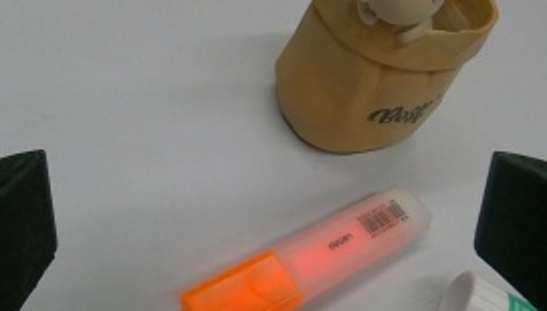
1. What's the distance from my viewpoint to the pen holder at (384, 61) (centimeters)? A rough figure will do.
Along the camera's viewing axis, the pen holder at (384, 61) is 18cm out.
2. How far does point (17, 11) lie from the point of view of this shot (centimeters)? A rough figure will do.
The z-distance from the camera to point (17, 11) is 23cm.
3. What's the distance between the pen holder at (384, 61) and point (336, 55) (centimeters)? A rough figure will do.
As the crow flies, the pen holder at (384, 61) to point (336, 55) is 2cm.
